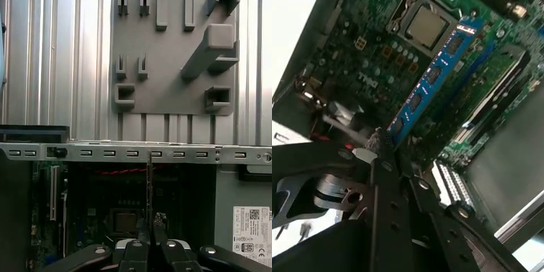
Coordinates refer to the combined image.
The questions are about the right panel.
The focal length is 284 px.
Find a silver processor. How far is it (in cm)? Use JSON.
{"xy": [425, 24], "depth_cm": 30.7}
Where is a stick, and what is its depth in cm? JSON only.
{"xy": [429, 79], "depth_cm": 15.3}
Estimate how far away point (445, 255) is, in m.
0.08
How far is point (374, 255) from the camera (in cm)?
7.2
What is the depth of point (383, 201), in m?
0.10
